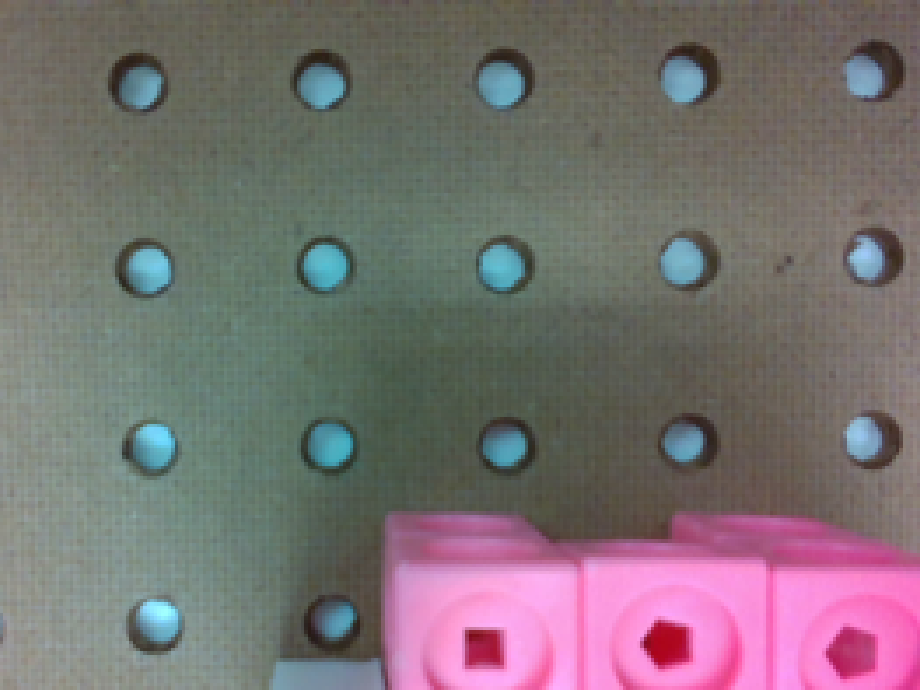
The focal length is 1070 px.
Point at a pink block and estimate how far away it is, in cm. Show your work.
Pixel: (676, 611)
Opposite edges: (585, 642), (767, 642)
Size in the image = 767 - 585 = 182 px
Actual size ≈ 1.8 cm
Distance from the camera = focal length · actual size / size in the image = 1070 · 1.8 / 182 = 10.6 cm
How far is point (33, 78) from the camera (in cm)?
14.9
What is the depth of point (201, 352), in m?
0.150
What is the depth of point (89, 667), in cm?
15.3
